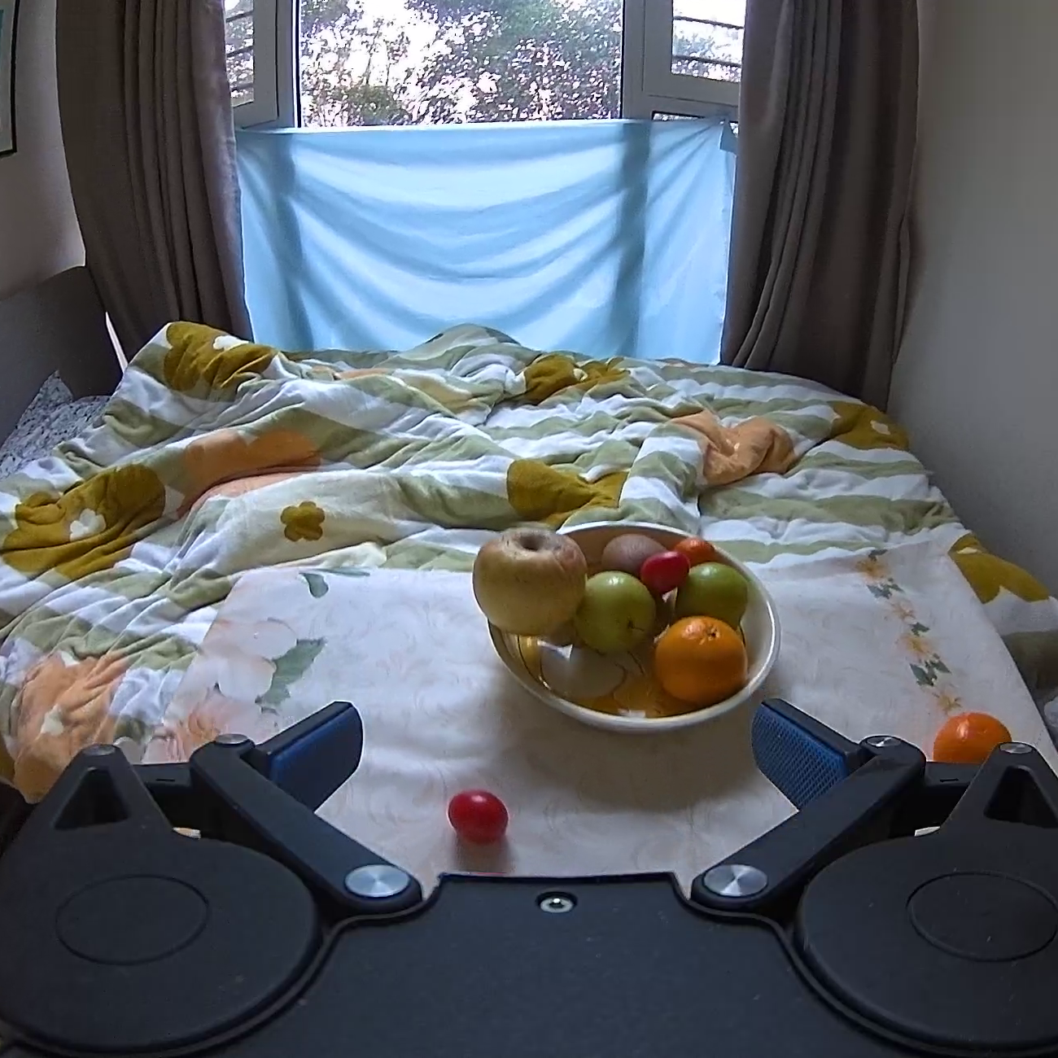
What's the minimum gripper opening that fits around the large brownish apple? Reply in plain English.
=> roughly 3 in
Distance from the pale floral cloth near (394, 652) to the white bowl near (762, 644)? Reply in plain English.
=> Close to 10 in.
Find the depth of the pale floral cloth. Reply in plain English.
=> Somewhere near 16 in.
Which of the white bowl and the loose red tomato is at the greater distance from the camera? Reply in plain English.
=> The more distant is the white bowl.
